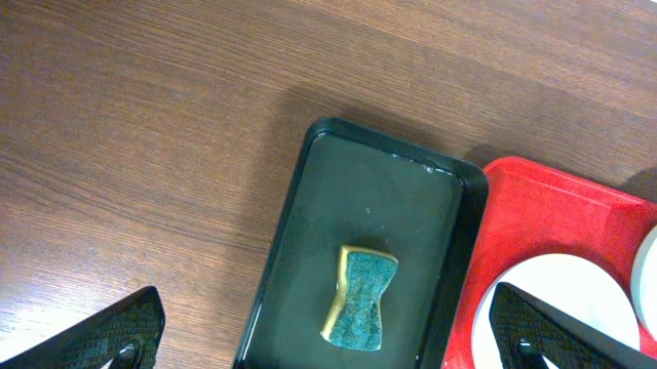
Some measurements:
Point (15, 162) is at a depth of thirty-one centimetres.
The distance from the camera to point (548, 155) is thirty-eight centimetres.
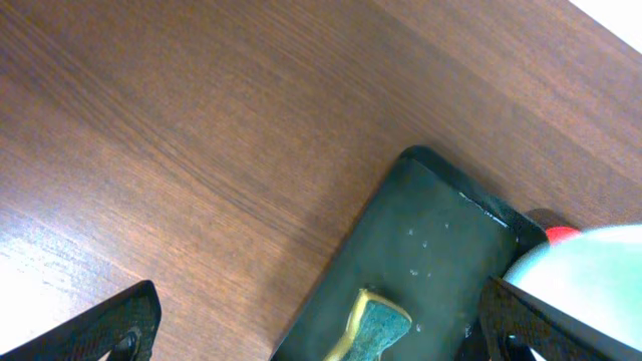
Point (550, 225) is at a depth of thirty-eight centimetres.
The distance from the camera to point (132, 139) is thirty-two centimetres.
